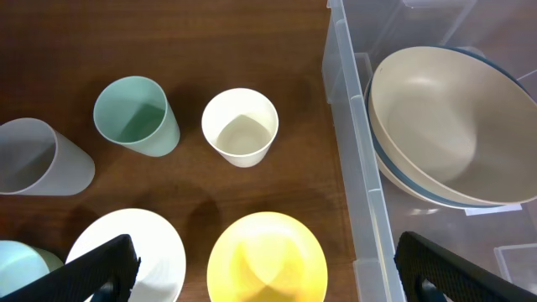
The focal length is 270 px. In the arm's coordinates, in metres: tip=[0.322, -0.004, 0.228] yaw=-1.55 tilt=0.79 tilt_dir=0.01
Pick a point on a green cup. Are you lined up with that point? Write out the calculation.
Green cup: at (135, 121)
Going straight down, the gripper lands at: (267, 246)
Error right in the image ~ -0.167 m
Error up in the image ~ 0.148 m
Image right, in the arm's axes = (cos(yaw), sin(yaw)) = (cos(-1.55), sin(-1.55)) = (0.021, -1.000)
Image up, in the arm's axes = (-sin(yaw), cos(yaw)) = (1.000, 0.021)
Move = error right * image right + error up * image up = -0.167 * (0.021, -1.000) + 0.148 * (1.000, 0.021) = (0.144, 0.170) m
Goal = tip + move = (0.322, -0.004) + (0.144, 0.170) = (0.466, 0.166) m
Length of the move = sqrt(0.144**2 + 0.170**2) = 0.223 m
Lined up (within 0.02 m)? 0.223 >= 0.02, so no
